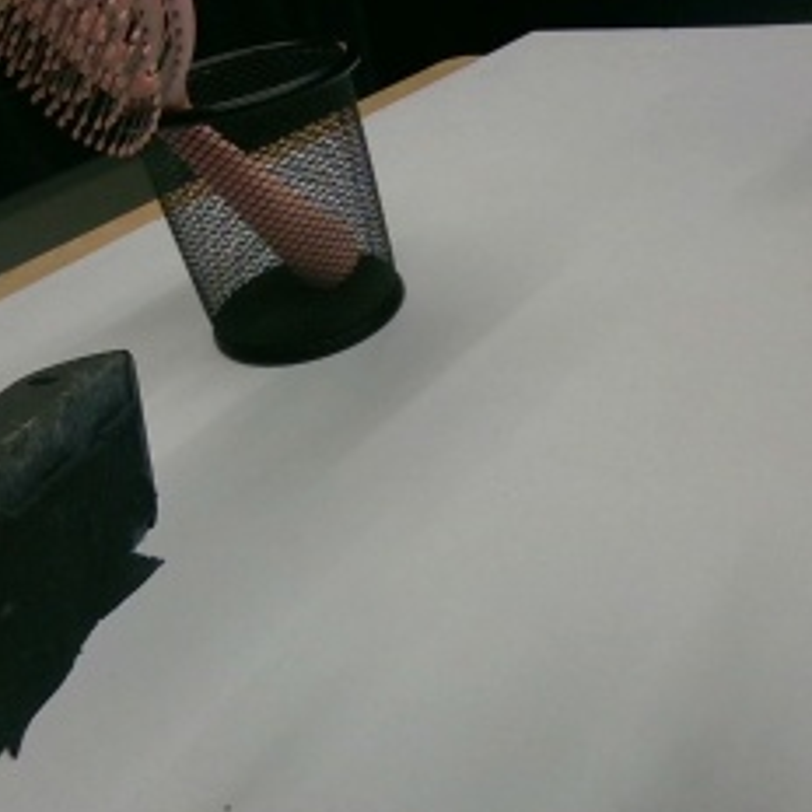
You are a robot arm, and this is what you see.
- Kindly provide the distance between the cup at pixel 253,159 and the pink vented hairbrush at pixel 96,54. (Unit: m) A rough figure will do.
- ~0.05 metres
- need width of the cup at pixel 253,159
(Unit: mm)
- Best guess: 76 millimetres.
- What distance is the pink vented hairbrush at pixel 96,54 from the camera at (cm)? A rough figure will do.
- Around 22 centimetres.
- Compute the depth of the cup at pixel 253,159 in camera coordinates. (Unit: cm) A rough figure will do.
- It's roughly 25 centimetres from the lens.
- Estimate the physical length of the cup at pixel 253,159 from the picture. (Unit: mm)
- It's about 123 millimetres long.
